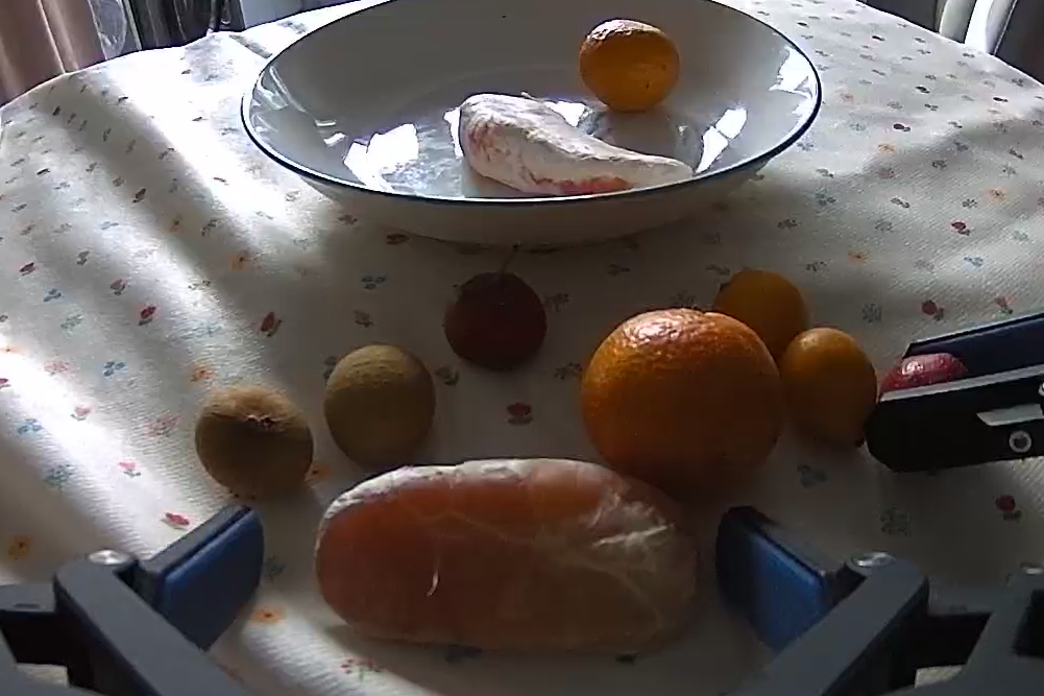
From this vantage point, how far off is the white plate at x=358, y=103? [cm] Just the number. 30.3
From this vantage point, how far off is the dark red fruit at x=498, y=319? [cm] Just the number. 19.9
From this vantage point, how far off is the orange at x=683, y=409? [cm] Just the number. 15.1
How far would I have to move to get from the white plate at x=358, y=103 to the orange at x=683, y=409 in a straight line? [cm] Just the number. 20.8
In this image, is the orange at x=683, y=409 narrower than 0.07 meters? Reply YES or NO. YES
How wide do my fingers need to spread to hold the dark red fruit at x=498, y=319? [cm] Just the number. 2.5
